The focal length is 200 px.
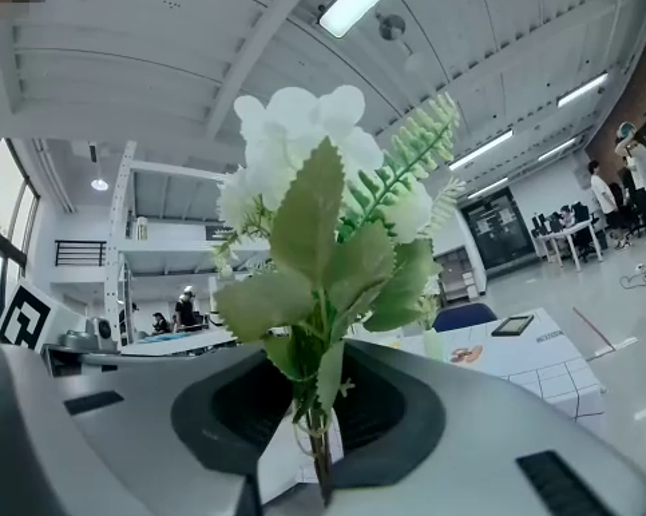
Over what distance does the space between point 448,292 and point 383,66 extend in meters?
5.118

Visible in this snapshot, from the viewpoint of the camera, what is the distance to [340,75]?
4.897ft

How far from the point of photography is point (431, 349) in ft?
1.975

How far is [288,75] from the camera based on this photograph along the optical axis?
138.4 centimetres

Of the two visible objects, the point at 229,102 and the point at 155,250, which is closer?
the point at 155,250

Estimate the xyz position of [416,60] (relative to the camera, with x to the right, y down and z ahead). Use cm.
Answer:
(81.8, -161.8, 115.7)

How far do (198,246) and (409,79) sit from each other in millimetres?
2571

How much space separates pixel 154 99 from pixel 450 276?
20.568ft

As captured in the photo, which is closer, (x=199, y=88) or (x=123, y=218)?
(x=123, y=218)

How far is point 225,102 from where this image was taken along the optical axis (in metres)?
1.298

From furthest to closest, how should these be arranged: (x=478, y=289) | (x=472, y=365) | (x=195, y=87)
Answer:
(x=478, y=289)
(x=195, y=87)
(x=472, y=365)

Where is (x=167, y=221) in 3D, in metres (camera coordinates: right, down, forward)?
(-1.213, -0.267, 1.314)

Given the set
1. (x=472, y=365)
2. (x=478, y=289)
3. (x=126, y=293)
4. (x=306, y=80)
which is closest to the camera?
(x=472, y=365)

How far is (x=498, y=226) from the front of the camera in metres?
4.575

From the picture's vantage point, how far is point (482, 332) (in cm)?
70.5

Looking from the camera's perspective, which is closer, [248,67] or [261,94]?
[248,67]

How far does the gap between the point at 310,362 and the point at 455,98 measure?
9.620 ft

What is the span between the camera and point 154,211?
114.9 cm

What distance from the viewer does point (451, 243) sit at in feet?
15.348

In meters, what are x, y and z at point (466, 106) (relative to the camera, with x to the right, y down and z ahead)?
(2.051, -2.060, 2.050)

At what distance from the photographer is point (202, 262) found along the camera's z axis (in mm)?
1193

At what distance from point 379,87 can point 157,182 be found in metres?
2.256

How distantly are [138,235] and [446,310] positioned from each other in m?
1.791
